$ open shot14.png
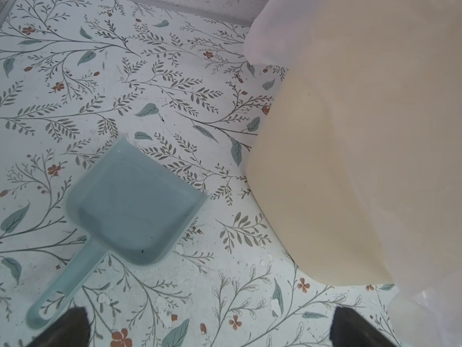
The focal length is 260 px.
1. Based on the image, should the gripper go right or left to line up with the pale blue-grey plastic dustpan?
left
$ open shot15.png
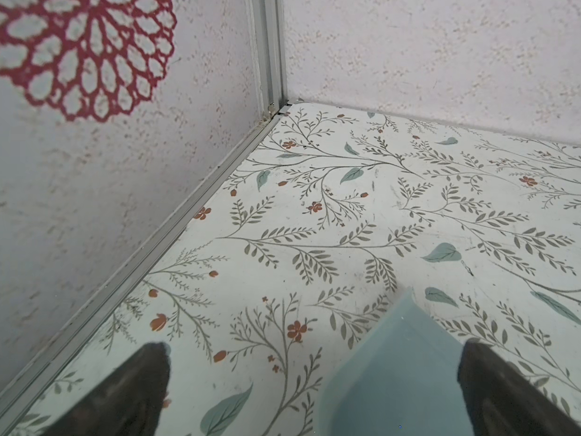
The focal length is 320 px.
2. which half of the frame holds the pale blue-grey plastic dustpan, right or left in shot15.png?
right
